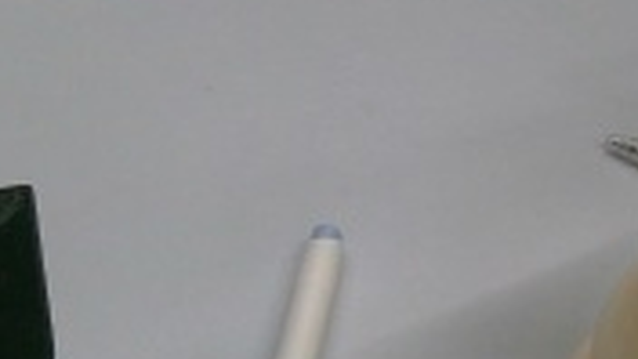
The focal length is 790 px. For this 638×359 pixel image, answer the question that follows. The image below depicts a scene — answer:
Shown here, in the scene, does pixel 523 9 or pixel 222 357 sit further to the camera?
pixel 523 9

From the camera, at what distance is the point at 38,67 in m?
0.313

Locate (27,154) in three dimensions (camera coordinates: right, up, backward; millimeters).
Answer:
(-99, 8, -278)

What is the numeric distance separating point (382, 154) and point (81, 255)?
4.57 inches

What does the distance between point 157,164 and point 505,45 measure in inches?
7.08

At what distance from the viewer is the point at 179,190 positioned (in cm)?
27.4

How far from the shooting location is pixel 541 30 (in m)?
0.384

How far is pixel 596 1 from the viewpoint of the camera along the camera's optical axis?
0.415 meters

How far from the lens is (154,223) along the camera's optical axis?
262 mm

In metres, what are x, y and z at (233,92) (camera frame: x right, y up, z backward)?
(-0.033, 0.034, -0.318)

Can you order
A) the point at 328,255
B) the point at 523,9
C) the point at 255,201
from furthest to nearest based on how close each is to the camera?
the point at 523,9 > the point at 255,201 > the point at 328,255

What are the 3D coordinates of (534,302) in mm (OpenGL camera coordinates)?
(72, -41, -256)

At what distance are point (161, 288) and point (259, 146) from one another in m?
0.074

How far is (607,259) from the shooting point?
27.6 centimetres

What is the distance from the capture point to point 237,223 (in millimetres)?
266

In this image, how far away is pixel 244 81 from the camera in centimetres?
32.4

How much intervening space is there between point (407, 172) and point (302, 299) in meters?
0.081

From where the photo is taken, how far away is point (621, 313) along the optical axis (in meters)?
0.177

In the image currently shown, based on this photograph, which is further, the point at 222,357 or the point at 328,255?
the point at 328,255

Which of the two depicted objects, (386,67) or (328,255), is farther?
(386,67)

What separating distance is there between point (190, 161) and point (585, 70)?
19.4cm

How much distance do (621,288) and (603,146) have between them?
5.97 inches

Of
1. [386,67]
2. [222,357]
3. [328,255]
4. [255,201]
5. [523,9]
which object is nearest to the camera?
[222,357]
